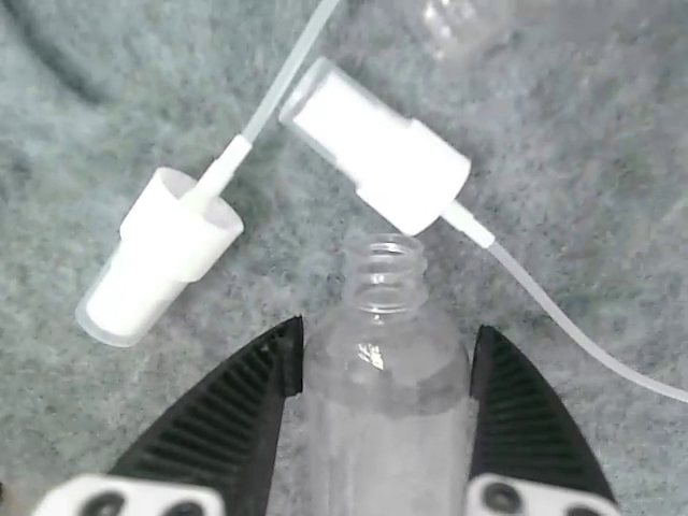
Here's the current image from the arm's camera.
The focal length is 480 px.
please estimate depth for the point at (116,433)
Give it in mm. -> Roughly 150 mm.
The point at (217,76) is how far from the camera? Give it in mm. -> Roughly 118 mm.
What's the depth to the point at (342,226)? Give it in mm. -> Roughly 133 mm.
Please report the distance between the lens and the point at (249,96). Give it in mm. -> Roughly 120 mm.
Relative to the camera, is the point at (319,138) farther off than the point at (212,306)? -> No.
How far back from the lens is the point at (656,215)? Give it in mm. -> Roughly 139 mm.
